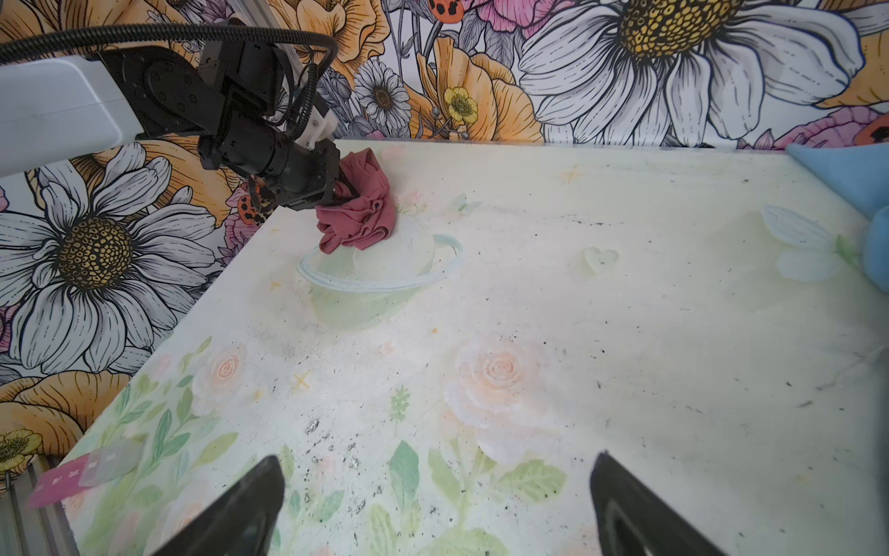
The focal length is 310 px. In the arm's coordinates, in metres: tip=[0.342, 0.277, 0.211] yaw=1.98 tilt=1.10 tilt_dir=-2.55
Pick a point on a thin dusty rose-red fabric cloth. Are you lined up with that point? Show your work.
Thin dusty rose-red fabric cloth: pixel (359, 223)
Spot straight below the gripper: (515, 502)
Gap right in the picture ≈ -0.171 m
Gap up in the picture ≈ 0.323 m
Picture right, in the arm's axes = (cos(yaw), sin(yaw)) = (cos(1.98), sin(1.98)) = (-0.398, 0.917)
Picture up, in the arm's axes = (-sin(yaw), cos(yaw)) = (-0.917, -0.398)
Move = gap right × picture right + gap up × picture up = -0.171 × (-0.398, 0.917) + 0.323 × (-0.917, -0.398) = (-0.228, -0.285) m
Goal = tip + move = (0.342, 0.277) + (-0.228, -0.285) = (0.114, -0.008) m
Distance to move = √((-0.228)² + (-0.285)²) = 0.365 m
Lined up (within 0.02 m)? 0.365 ≥ 0.02, so no
